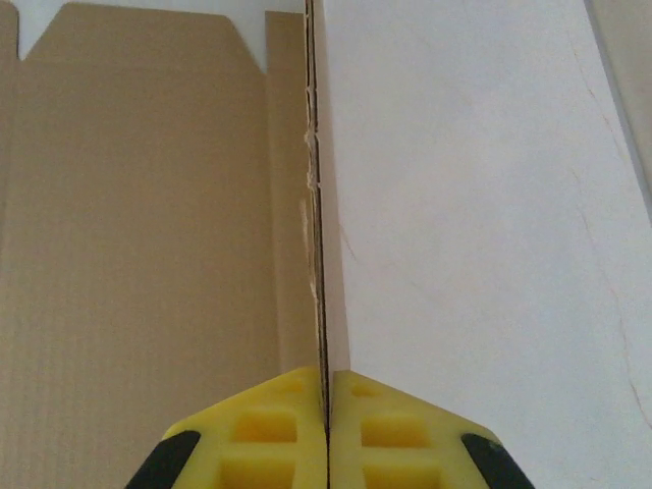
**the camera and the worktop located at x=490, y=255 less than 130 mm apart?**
No.

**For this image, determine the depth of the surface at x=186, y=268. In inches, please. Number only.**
10.1

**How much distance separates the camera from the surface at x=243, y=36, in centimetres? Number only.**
30.1

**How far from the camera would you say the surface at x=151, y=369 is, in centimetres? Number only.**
23.8

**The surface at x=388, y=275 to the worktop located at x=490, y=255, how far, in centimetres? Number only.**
8.7

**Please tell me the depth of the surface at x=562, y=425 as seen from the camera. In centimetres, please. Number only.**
29.1

